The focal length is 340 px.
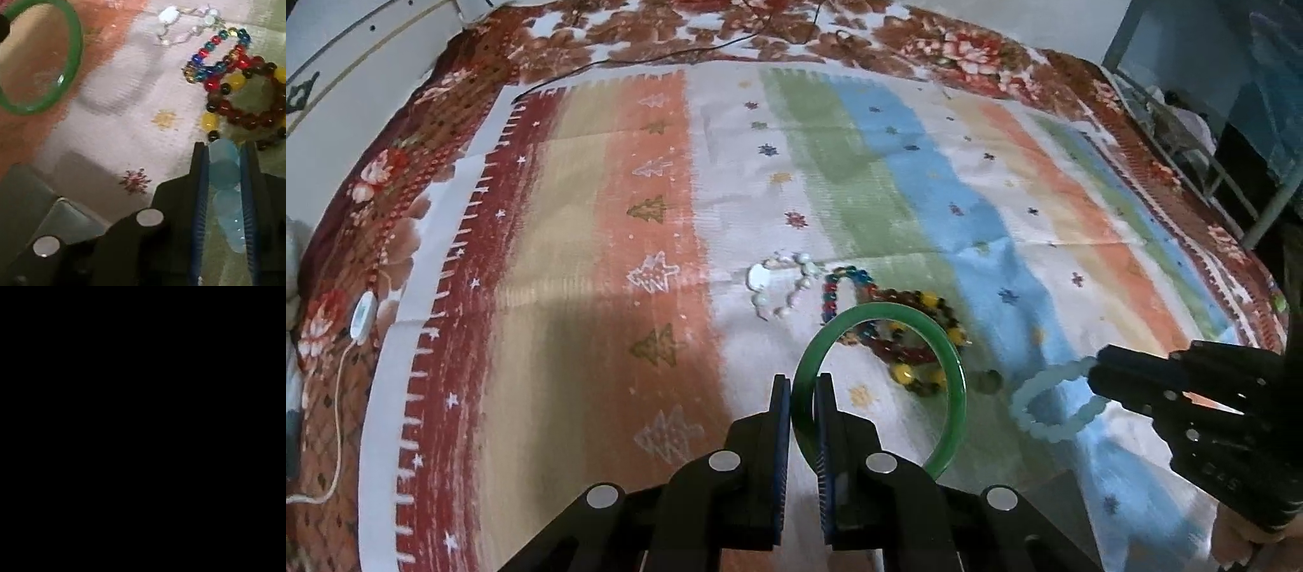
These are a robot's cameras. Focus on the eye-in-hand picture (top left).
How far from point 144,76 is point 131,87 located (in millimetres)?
17

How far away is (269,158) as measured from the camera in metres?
0.244

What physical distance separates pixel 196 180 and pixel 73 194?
7.49 inches

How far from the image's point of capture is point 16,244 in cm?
23.6

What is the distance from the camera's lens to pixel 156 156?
26.9 centimetres

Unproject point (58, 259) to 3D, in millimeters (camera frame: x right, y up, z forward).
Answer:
(-20, -27, 72)

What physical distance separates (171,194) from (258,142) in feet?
0.569

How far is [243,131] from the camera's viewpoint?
259mm

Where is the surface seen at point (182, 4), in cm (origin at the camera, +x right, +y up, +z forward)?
(3.9, 14.8, 33.7)

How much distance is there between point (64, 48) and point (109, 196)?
177 millimetres

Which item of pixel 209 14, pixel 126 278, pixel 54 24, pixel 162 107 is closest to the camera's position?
pixel 126 278

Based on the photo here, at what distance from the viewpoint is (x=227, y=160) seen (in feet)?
0.388

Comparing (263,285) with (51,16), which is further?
(51,16)

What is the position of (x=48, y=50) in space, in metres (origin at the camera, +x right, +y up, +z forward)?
(-0.109, 0.097, 0.357)

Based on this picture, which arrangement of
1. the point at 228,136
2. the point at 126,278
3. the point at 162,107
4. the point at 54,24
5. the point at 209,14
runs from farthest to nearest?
the point at 54,24 → the point at 209,14 → the point at 162,107 → the point at 228,136 → the point at 126,278

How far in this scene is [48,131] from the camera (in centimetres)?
30.2

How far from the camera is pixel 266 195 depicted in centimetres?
8.7

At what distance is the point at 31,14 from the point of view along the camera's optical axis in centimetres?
40.2

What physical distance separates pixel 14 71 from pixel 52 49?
0.170ft

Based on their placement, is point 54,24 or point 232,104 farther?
point 54,24

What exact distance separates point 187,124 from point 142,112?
1.63 inches

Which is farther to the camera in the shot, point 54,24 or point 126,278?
point 54,24

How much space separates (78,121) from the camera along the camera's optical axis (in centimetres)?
30.0
